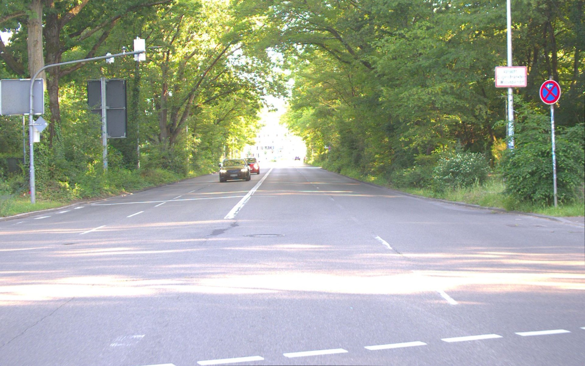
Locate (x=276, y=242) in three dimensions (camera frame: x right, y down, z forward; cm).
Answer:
(-25, 111, 1843)

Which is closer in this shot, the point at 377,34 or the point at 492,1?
the point at 492,1

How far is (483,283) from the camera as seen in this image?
1267cm

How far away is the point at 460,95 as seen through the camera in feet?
131

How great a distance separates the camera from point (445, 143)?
4373 cm

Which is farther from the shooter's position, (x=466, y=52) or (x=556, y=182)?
(x=466, y=52)

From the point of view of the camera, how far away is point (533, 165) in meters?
27.0

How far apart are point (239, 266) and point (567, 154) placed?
1388 centimetres

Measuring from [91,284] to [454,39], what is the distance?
3278cm

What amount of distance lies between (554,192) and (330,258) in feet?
39.8

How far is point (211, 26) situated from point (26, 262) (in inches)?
2424

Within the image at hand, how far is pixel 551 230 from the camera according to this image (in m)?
20.8

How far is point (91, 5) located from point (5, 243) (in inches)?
1037

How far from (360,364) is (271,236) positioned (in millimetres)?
12064

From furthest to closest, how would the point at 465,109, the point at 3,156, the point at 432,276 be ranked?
the point at 3,156
the point at 465,109
the point at 432,276

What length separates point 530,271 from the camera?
45.4ft

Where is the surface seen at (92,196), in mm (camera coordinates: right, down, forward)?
(-7888, 700, 41576)

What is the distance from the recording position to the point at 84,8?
44.9 meters

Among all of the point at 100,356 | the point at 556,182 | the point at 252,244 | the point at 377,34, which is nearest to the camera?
the point at 100,356

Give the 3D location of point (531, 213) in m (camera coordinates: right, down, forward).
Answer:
(6.13, 0.85, 26.54)

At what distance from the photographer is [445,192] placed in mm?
36529

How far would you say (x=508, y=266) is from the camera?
1439 centimetres

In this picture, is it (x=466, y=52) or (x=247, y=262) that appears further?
(x=466, y=52)
